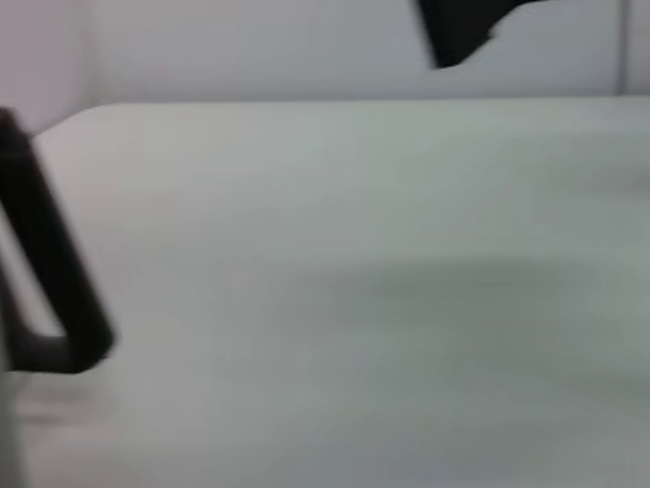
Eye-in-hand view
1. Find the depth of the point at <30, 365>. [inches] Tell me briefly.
The depth of the point at <30, 365> is 15.7 in.
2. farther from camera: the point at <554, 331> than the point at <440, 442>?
yes
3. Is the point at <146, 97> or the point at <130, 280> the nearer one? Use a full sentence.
Comparing the point at <146, 97> with the point at <130, 280>, the nearer to the camera is the point at <130, 280>.
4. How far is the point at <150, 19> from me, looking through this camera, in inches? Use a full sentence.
Looking through the camera, the point at <150, 19> is about 32.5 in away.
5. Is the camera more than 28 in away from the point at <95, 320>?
no
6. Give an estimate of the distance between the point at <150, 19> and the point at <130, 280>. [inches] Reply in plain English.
Straight-line distance, the point at <150, 19> to the point at <130, 280>: 13.9 in.
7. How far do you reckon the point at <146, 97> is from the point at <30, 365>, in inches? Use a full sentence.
Between the point at <146, 97> and the point at <30, 365>, the distance is 18.7 in.
